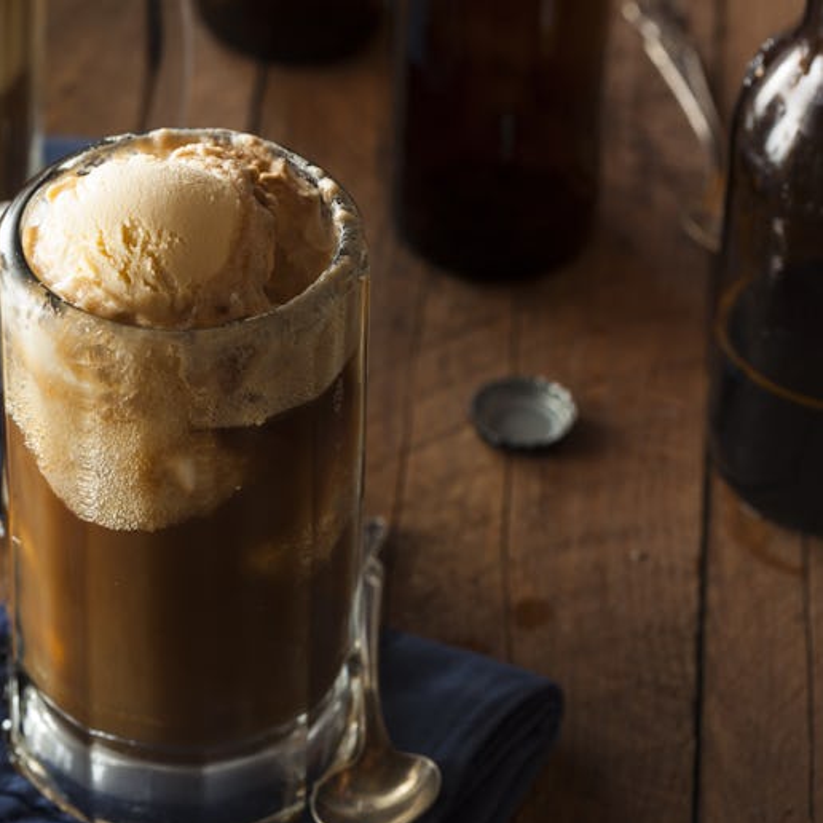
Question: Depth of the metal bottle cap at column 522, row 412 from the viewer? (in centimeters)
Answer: 87.4 centimeters

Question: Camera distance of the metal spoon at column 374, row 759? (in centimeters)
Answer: 74.3 centimeters

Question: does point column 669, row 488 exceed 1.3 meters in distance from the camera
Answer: no

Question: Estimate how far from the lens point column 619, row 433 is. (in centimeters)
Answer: 86.7 centimeters

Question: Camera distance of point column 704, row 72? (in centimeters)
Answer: 100.2 centimeters

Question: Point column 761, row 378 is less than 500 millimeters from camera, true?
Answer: no

